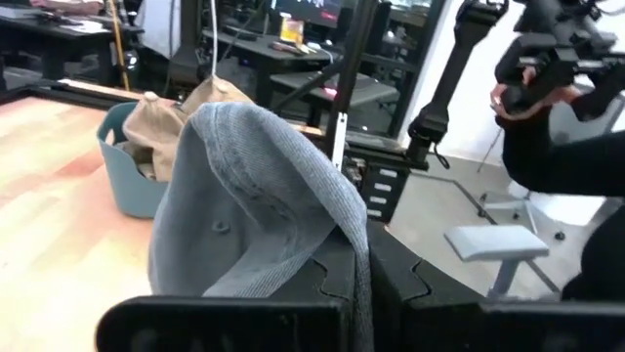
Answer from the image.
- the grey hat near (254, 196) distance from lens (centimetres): 11.4
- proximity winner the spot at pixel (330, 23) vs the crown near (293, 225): crown near (293, 225)
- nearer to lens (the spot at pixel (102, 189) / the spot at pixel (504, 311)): spot at pixel (504, 311)
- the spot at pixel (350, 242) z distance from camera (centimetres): 8.5
